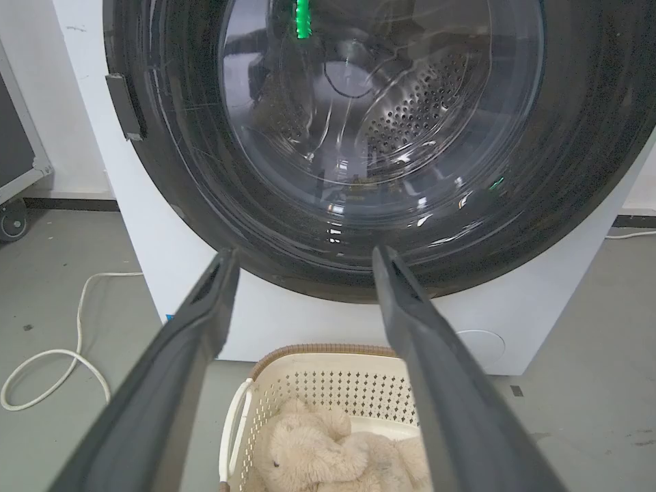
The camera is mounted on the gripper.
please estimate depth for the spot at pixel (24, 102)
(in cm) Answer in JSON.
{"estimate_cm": 88}

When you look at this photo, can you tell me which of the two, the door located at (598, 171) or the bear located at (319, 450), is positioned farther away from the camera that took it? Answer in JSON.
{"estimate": "bear"}

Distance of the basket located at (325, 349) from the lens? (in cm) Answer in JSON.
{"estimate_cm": 47}

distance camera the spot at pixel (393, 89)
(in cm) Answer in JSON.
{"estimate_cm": 37}

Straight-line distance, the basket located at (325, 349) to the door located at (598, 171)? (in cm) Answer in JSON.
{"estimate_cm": 37}

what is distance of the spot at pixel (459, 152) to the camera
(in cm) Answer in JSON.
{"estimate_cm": 39}

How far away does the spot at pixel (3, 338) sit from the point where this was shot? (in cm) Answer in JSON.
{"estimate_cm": 67}

